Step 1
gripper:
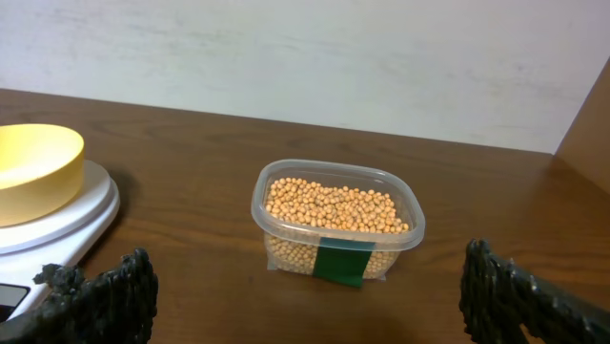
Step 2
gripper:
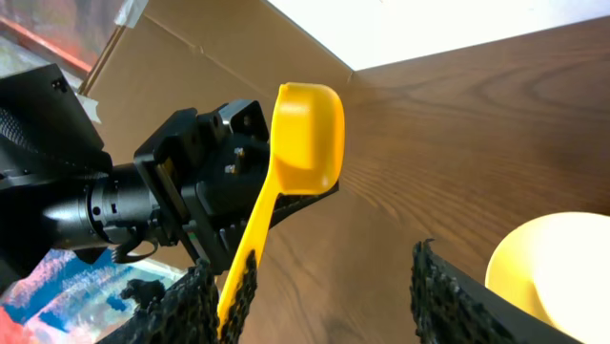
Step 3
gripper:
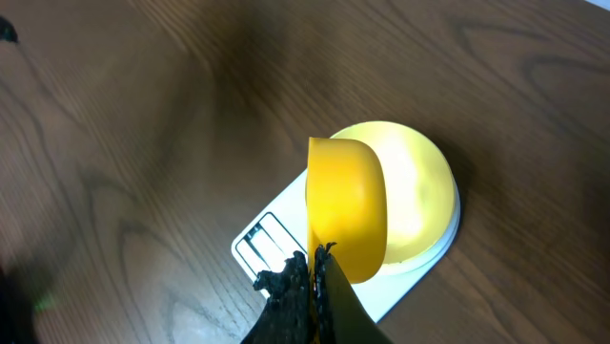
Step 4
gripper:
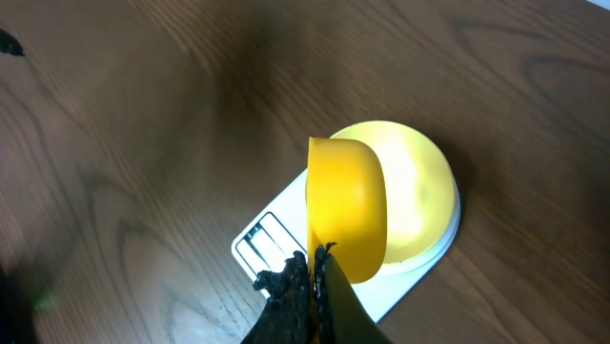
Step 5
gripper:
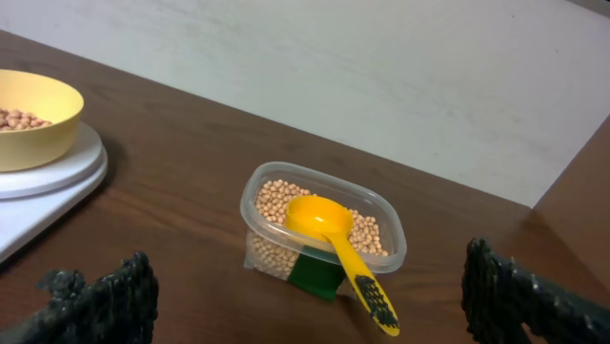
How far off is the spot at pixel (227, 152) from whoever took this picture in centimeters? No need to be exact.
47 cm
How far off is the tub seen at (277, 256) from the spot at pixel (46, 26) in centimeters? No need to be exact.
62 cm
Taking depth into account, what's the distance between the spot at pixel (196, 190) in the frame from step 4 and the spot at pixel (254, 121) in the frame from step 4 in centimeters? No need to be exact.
11 cm
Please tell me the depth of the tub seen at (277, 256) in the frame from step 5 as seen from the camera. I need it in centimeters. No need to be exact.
29 cm
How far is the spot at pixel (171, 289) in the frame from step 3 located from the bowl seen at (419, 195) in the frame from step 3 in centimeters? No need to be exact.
28 cm
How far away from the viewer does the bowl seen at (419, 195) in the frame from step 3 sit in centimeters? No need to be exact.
27 cm
